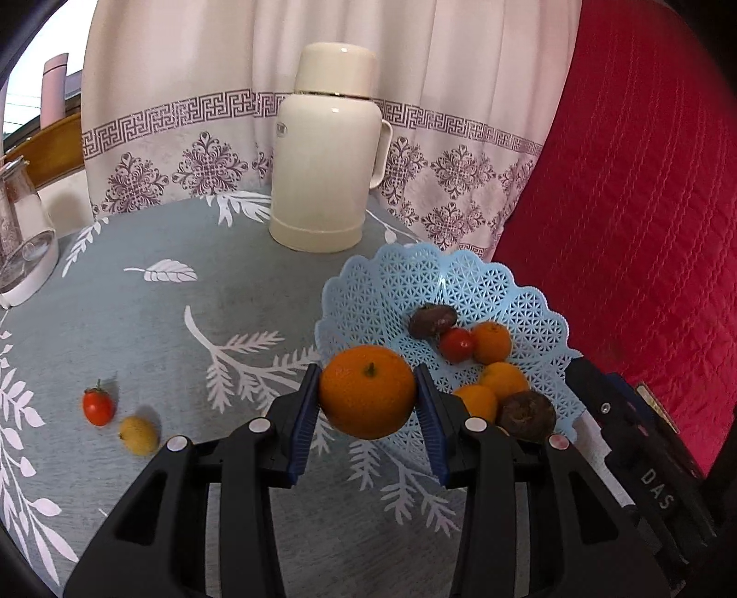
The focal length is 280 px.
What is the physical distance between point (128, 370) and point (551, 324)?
36.9cm

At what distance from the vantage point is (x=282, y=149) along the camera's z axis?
0.266 m

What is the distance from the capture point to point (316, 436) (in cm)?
16.8

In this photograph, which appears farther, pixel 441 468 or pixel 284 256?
pixel 284 256

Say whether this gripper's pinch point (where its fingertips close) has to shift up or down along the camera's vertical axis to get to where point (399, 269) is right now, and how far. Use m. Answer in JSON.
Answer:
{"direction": "up", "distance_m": 0.064}

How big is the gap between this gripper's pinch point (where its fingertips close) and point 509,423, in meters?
0.108

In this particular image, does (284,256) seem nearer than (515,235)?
Yes

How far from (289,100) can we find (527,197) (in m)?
0.965

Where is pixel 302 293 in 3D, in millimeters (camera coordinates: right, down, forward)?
(-61, -7, 268)

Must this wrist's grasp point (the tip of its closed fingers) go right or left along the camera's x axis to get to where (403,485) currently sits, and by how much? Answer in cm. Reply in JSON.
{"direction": "right", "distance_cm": 2.4}

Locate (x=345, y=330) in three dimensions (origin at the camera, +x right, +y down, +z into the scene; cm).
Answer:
(-1.5, 2.2, 20.7)

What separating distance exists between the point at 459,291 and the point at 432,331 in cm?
7.1

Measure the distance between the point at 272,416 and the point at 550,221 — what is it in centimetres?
105.0

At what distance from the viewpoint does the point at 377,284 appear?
0.808ft

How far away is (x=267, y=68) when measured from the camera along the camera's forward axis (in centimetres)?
34.7

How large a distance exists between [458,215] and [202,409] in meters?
0.736

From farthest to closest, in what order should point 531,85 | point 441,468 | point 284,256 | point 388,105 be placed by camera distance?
point 531,85, point 388,105, point 284,256, point 441,468

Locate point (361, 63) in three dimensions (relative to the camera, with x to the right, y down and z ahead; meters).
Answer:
(-0.005, -0.250, 0.220)

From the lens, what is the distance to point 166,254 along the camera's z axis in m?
0.277

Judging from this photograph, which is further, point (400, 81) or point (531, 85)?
point (531, 85)

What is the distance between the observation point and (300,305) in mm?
256

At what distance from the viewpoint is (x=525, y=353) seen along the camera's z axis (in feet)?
0.751

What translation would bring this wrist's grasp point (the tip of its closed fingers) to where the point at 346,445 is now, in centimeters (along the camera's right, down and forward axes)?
(-1.2, 5.9, 3.7)

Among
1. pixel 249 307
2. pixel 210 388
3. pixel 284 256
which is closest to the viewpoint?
pixel 210 388

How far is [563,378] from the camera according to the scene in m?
0.186

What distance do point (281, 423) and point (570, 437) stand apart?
17.7cm

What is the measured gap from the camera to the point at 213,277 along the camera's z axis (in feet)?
0.861
